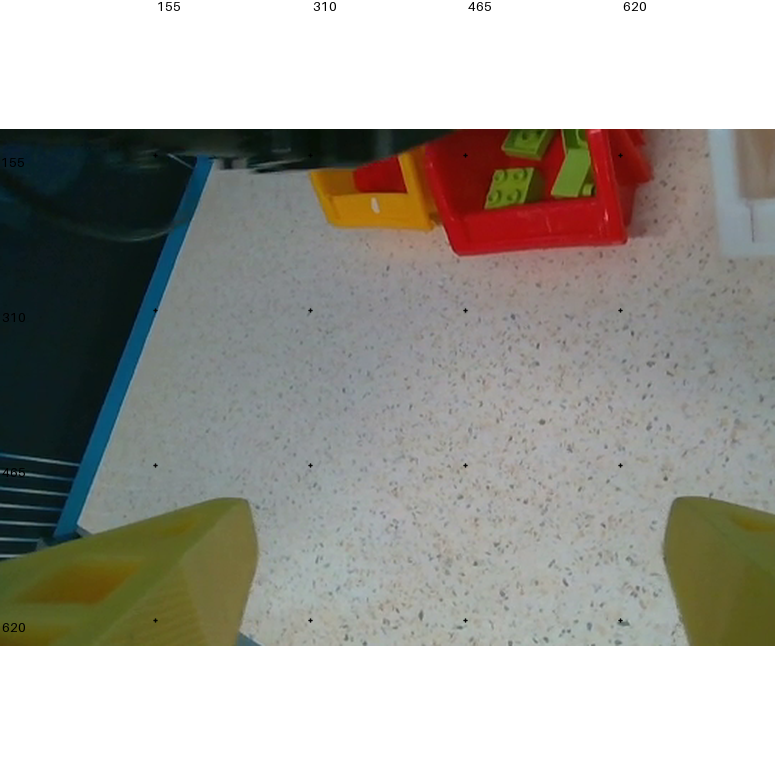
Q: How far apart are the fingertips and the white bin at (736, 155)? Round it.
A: The white bin at (736, 155) lies roughly 23 cm from the fingertips.
